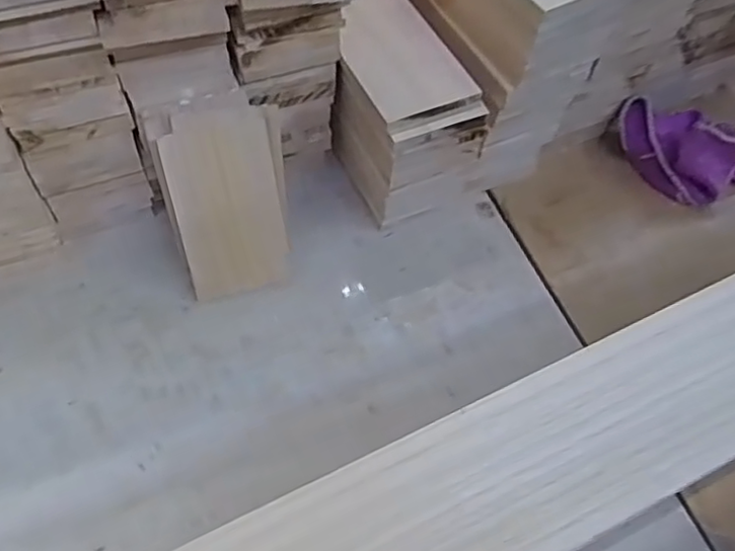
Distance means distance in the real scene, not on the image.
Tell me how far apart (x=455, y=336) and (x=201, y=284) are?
0.192 m

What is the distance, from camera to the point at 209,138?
44.9cm

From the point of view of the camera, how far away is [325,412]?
45.3cm

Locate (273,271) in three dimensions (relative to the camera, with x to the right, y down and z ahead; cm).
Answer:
(-7.1, -0.3, 49.2)

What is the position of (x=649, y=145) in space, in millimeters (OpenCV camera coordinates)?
(233, -108, 560)

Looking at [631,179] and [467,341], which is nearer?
[467,341]

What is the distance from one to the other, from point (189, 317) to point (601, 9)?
35.9 centimetres

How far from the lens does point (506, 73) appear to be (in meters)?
0.472

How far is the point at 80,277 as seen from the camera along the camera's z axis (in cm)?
49.3

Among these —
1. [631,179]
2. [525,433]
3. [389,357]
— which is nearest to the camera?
[525,433]

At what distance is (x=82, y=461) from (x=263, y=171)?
0.231m

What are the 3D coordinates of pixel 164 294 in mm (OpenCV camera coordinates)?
(-154, 14, 494)

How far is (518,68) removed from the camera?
462 mm

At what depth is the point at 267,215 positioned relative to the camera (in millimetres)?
476

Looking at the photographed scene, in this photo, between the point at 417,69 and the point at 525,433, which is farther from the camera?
the point at 417,69

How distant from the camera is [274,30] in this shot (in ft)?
1.430

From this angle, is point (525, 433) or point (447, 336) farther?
point (447, 336)

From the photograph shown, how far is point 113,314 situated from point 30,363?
6.5 cm

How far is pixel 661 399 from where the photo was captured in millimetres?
325

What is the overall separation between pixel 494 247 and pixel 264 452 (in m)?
0.240

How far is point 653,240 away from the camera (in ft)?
1.792

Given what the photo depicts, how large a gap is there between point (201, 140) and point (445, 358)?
0.233 m

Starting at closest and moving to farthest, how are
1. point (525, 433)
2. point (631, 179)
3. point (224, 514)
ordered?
1. point (525, 433)
2. point (224, 514)
3. point (631, 179)
